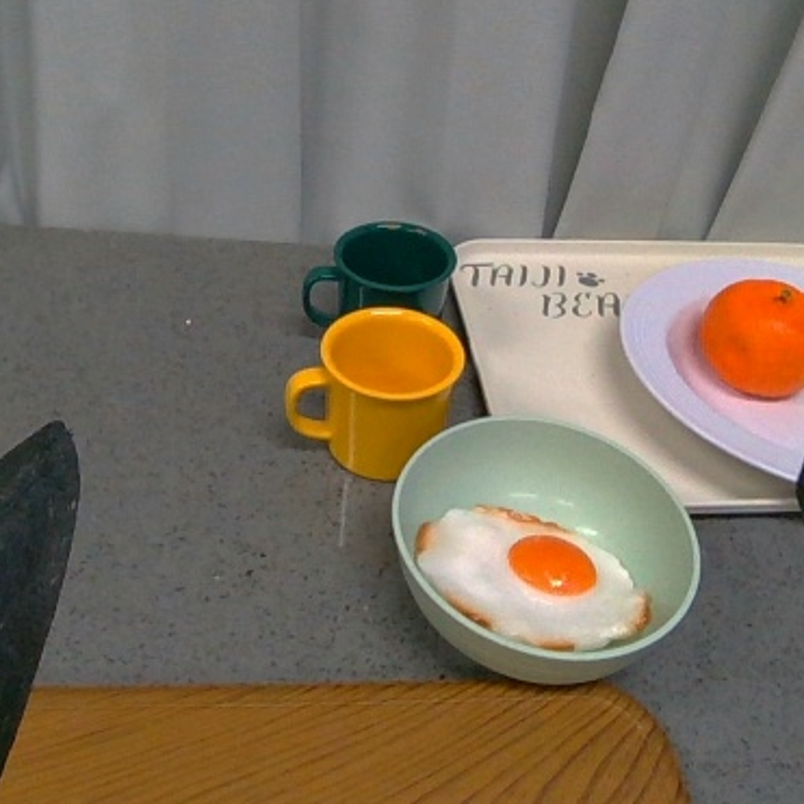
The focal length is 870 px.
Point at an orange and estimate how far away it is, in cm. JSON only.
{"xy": [766, 332], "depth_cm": 51.7}
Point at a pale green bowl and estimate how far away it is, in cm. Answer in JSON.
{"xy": [538, 467], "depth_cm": 43.8}
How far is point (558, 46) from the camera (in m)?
0.586
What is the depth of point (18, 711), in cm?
8.7
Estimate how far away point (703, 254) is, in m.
0.687
